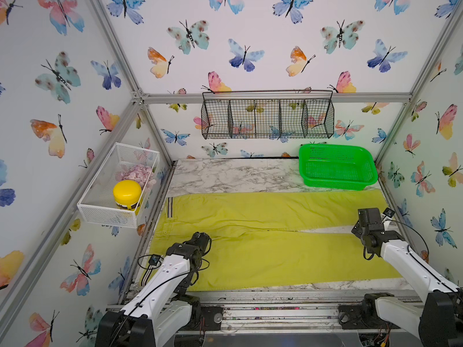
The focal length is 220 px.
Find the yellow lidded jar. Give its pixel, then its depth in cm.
(127, 193), 64.2 cm
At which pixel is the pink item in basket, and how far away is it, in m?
(144, 175), 0.701 m
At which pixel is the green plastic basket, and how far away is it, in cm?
(338, 166), 121.5 cm
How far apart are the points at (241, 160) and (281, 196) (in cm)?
33.7
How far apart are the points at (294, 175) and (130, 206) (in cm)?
77.7
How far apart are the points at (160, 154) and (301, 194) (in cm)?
78.0
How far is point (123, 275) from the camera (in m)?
0.88
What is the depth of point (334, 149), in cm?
117.1
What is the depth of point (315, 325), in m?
0.74
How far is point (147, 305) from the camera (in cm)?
44.1
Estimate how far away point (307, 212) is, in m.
1.02
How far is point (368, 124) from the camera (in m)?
1.06
